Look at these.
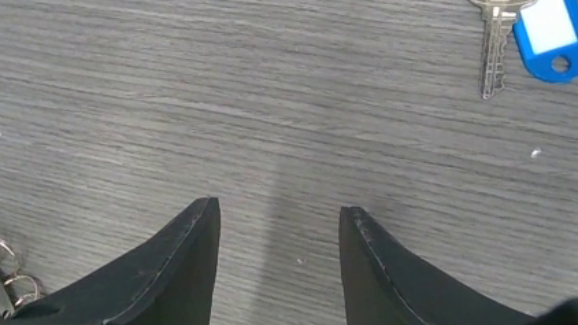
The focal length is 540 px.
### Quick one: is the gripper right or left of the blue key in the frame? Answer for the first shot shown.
Left.

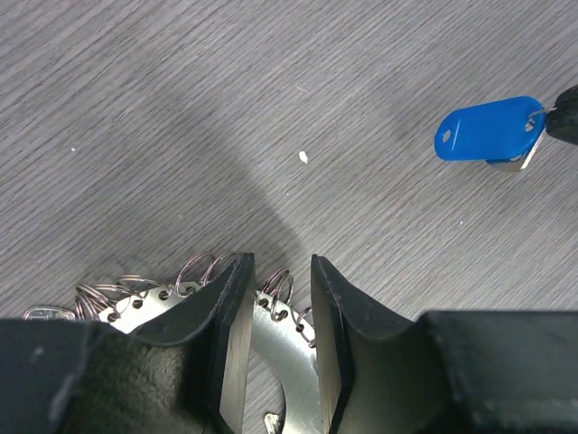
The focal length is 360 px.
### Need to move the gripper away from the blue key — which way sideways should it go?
Left.

